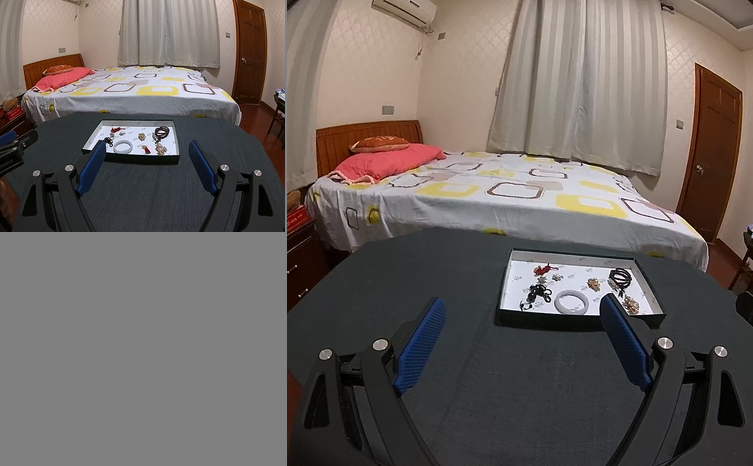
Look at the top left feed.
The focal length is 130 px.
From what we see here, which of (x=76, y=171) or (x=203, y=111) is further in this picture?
(x=203, y=111)

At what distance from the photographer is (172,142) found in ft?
1.491

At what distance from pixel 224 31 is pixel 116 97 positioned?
2064 millimetres

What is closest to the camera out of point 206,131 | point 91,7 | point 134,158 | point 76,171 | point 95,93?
point 76,171

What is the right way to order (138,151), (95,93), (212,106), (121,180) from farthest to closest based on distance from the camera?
(95,93)
(212,106)
(138,151)
(121,180)

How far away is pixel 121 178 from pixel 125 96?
50.6cm

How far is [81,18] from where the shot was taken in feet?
5.665

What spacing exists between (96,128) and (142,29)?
5.855 feet

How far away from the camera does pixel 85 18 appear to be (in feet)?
5.667

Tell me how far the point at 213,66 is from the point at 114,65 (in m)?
1.705

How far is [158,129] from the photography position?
52.5 cm

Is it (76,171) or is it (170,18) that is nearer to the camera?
(76,171)

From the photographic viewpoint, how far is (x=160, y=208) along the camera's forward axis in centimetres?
23.9

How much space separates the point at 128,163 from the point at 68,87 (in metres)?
1.099

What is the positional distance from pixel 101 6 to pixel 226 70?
2549mm

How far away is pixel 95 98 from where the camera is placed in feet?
2.576

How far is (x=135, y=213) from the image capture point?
0.760 ft

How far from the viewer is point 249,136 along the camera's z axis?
41.3 centimetres

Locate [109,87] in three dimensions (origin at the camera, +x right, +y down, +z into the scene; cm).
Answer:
(-25.9, -22.3, 97.0)

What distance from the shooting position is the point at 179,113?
26.77 inches

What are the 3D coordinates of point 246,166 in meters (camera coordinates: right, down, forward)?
(0.342, 0.175, 0.290)

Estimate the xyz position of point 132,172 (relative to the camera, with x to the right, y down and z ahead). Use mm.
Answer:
(-30, 167, 347)

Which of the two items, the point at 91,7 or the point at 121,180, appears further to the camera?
the point at 91,7
